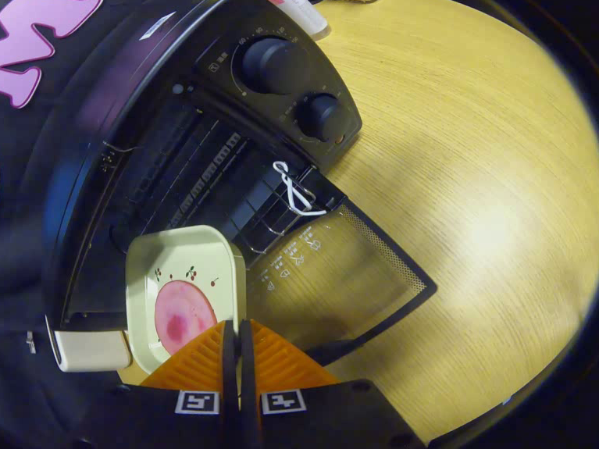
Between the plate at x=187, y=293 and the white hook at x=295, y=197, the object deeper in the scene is the white hook.
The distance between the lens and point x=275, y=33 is 4 inches.
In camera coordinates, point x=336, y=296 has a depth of 9 inches.
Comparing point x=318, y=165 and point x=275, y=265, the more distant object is point x=275, y=265.
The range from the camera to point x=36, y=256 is 18 inches.
